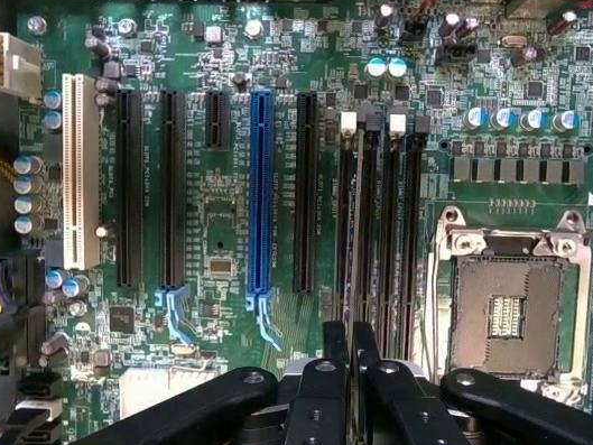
depth of the empty CPU socket located at column 509, row 311
Answer: 0.204 meters
From this vantage point, how far off is point column 534, row 233?
Answer: 0.197 meters
Camera distance of point column 572, row 250?
Answer: 0.195 meters
What's the range from the camera to point column 195, row 422?
Answer: 0.089 meters
What is the distance between the camera and point column 295, row 243?
Answer: 0.201 meters
How far is point column 564, row 156 from the empty CPU socket located at column 509, row 311?
Answer: 0.076 meters
Where along the depth axis is point column 564, row 156, counting from the camera?
Answer: 0.196 meters
